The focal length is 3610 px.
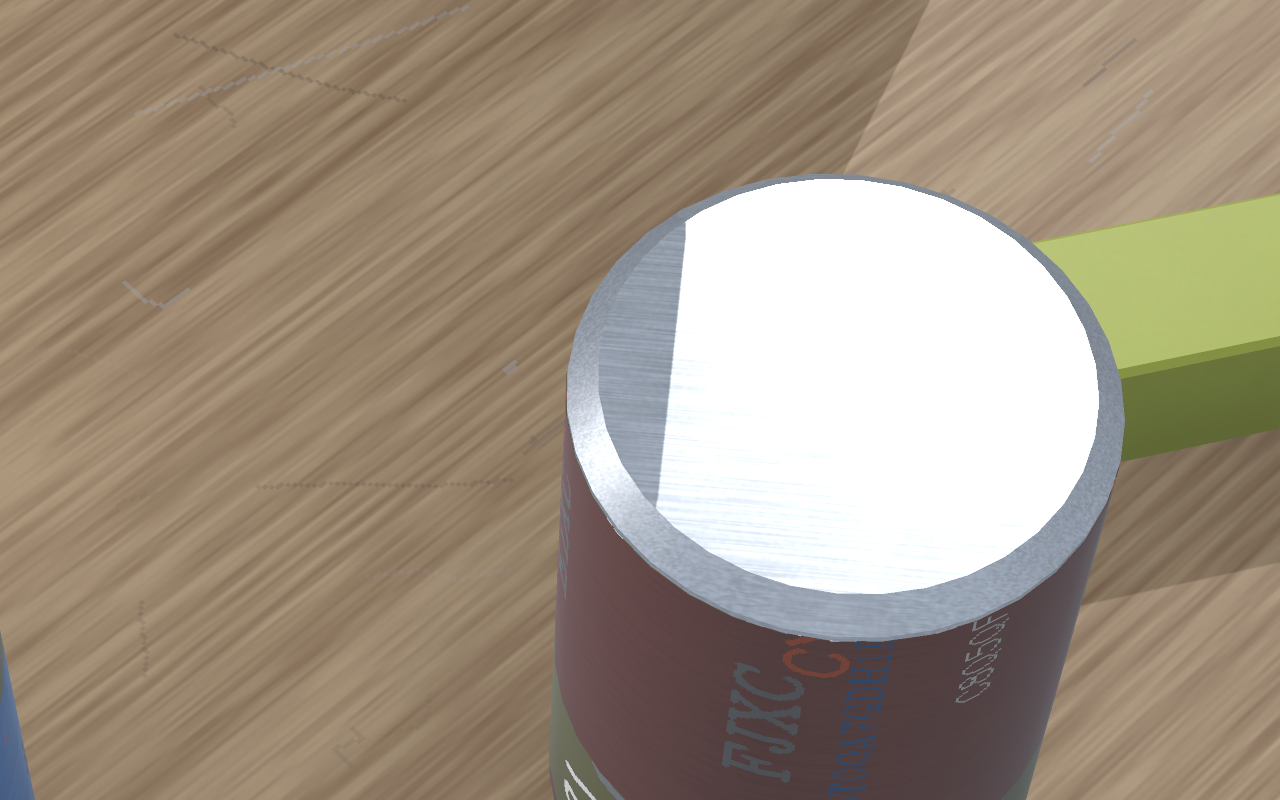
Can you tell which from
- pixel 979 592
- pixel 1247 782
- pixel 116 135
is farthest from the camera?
pixel 116 135

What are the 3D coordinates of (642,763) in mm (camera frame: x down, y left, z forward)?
(51, 0, 504)

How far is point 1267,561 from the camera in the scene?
59.1 cm

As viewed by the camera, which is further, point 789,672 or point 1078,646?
point 1078,646

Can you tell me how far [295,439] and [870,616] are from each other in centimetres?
16.6

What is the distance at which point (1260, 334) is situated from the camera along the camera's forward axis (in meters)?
0.582

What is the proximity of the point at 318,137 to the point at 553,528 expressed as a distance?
0.090m

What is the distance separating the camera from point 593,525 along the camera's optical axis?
473 millimetres

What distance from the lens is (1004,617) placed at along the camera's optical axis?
0.464 meters

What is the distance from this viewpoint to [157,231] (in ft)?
2.030

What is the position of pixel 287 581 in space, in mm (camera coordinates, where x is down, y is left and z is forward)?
(29, 57, 581)

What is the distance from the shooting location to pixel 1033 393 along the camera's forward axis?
1.555 feet

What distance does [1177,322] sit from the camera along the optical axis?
0.582 m

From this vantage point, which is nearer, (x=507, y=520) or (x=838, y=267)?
(x=838, y=267)

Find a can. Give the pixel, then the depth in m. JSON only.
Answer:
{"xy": [825, 501], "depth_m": 0.463}

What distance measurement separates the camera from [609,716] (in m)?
0.504

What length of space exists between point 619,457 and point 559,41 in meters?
0.195

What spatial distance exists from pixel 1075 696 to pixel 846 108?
123 millimetres
